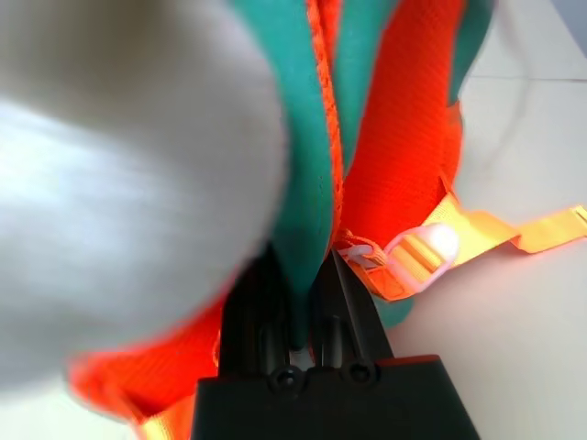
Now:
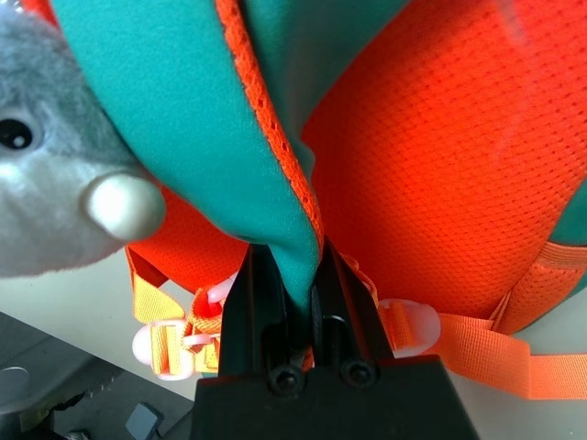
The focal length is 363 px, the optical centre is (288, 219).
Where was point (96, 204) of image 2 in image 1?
out of view
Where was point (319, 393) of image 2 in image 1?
on the gripper
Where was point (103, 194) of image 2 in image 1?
out of view
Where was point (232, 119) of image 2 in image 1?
moved
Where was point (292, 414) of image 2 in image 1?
on the gripper
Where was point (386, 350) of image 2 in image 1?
on the gripper
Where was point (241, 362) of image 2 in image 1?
on the gripper
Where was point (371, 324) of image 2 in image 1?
on the gripper
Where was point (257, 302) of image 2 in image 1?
on the gripper
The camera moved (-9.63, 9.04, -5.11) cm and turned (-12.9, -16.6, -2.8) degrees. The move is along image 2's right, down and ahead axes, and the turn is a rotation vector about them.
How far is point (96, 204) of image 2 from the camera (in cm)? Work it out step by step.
In image 1: out of view, so can't triangulate
Depth by eye ≈ 7.5 cm
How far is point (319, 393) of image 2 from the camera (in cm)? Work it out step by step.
In image 1: it moves with the camera, so can't triangulate
Depth by eye ≈ 6.5 cm
